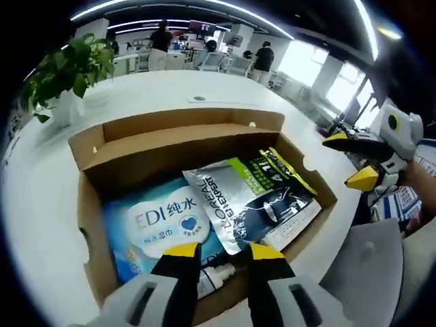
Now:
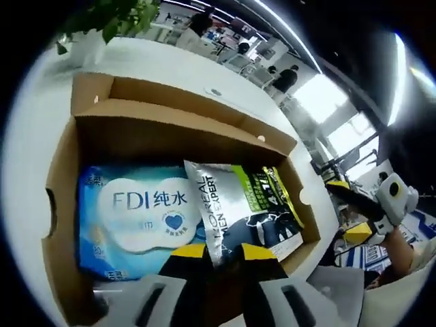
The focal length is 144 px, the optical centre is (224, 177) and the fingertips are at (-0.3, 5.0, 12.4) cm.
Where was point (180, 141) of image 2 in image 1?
[176, 156]
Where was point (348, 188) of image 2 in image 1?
[346, 138]
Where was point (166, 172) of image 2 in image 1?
[173, 185]
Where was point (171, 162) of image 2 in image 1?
[175, 175]
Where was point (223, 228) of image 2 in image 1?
[232, 217]
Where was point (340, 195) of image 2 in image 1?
[340, 148]
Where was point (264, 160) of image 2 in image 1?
[260, 144]
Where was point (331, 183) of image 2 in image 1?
[327, 139]
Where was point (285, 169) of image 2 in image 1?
[282, 144]
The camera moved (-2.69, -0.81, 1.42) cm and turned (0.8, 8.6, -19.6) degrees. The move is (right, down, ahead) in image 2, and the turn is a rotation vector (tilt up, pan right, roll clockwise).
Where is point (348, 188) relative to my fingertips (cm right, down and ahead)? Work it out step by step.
In image 1: (346, 138)
Lens distortion: large, but it has little effect on this depth
With the camera's turn undone = (346, 138) rotated by (-0.8, -8.6, 19.6) degrees = (318, 179)
Parallax in x = 318 - 348 = -30 px
Pixels from centre = 318 - 224 = 94 px
Depth = (focal length × move right - pixels from centre × move ahead) / parallax = (144 × (-2.69) - 94 × 1.42) / (-30) = (-387.36 - 133.48) / (-30) = -520.84 / (-30) = 17.4 cm
Right of the camera ≈ 20.7 cm
Down from the camera ≈ 1.8 cm
From the fingertips = (right, down, depth) - fingertips = (20.7, 1.8, 17.4) - (-0.3, 5.0, 12.4) = (21.0, -3.2, 5.0) cm
Between the fingers? no
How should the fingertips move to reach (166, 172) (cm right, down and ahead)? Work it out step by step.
In image 1: (173, 185)
Lens distortion: small
With the camera's turn undone = (173, 185) rotated by (-0.8, -8.6, 19.6) degrees = (147, 165)
Parallax in x = 147 - 166 = -19 px
Pixels from centre = 147 - 224 = -77 px
Depth = (focal length × move right - pixels from centre × move ahead) / parallax = (144 × (-2.69) - (-77) × 1.42) / (-19) = (-387.36 - (-109.34)) / (-19) = -278.02 / (-19) = 14.6 cm
Right of the camera ≈ -6.3 cm
Down from the camera ≈ -0.6 cm
From the fingertips = (right, down, depth) - fingertips = (-6.3, -0.6, 14.6) - (-0.3, 5.0, 12.4) = (-6.0, -5.6, 2.2) cm
Between the fingers? no
